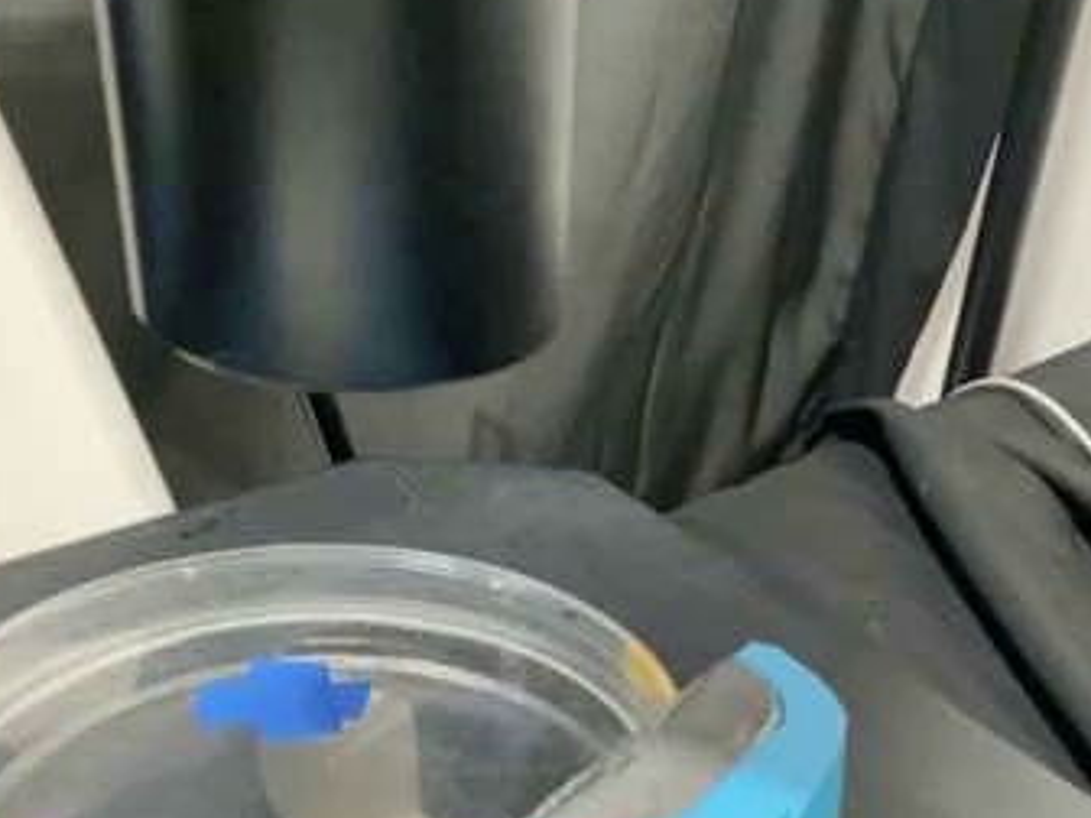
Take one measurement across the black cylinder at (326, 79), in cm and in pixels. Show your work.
Real size ≈ 4.2 cm
Edge pixels: (112, 79), (569, 79)
Apparent size = 569 - 112 = 457 px
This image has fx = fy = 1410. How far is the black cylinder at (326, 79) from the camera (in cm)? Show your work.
Distance = focal length × real size / apparent size = 1410 × 4.2 / 457 = 13.0 cm
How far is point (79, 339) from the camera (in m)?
0.270
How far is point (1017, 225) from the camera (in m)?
0.882
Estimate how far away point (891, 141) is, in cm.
94.8
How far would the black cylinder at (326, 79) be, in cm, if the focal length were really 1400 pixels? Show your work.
Distance = focal length × real size / apparent size = 1400 × 4.2 / 457 = 12.9 cm
